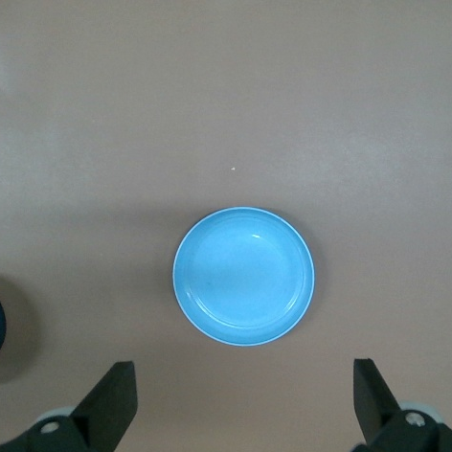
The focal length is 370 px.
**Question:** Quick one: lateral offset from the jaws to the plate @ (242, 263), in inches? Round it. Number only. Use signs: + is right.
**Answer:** -1

